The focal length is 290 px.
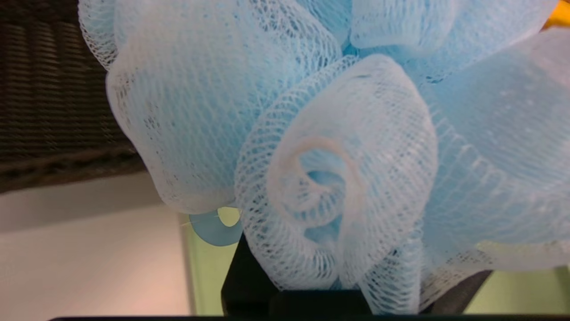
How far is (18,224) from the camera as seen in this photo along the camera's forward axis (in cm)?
23.0

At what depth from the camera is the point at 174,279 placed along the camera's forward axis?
24.3cm

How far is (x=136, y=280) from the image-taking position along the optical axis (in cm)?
23.7

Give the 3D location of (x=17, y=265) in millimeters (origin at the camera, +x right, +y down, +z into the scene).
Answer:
(-209, 80, 223)

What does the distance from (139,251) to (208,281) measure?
0.211 feet

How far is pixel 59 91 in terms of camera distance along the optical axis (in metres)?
0.223

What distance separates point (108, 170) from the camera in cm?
15.7

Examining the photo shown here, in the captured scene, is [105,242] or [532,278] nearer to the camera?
[105,242]

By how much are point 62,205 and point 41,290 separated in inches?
2.60

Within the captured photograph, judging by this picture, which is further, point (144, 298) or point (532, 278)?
point (532, 278)

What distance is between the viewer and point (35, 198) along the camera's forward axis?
0.775 feet

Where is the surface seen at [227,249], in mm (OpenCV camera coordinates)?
(-51, 78, 255)

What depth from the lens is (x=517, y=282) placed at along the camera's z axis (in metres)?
0.307

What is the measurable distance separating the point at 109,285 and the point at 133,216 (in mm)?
57

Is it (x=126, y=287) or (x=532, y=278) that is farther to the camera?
(x=532, y=278)

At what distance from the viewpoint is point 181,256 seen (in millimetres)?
248

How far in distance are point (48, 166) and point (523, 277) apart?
43.6 cm

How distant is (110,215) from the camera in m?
0.245

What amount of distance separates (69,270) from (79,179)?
123mm

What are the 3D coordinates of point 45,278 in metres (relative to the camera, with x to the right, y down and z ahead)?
(-0.189, 0.092, 0.225)

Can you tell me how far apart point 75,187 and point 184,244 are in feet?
0.346
